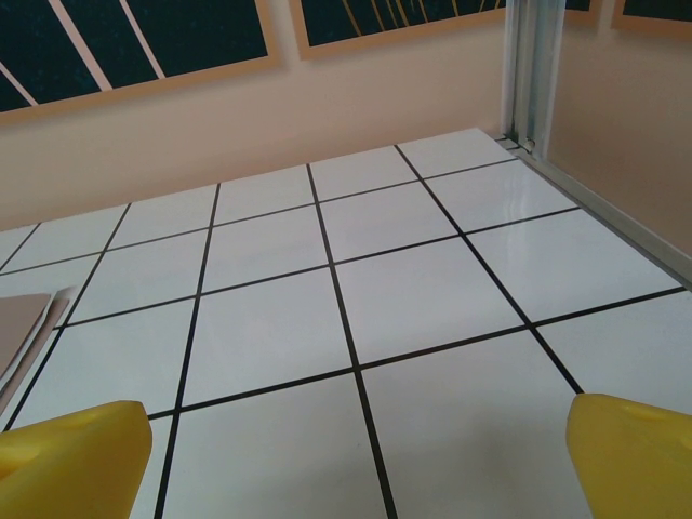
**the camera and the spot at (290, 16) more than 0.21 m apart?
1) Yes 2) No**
1

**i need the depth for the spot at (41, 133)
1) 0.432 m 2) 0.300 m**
1

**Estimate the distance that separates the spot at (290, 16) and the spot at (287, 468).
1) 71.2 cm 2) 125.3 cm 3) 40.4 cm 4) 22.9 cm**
3

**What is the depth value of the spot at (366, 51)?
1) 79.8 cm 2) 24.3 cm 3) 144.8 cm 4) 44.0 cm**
4

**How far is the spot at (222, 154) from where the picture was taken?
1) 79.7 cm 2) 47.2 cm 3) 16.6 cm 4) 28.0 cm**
2

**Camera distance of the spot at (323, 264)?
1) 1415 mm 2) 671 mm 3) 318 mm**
3

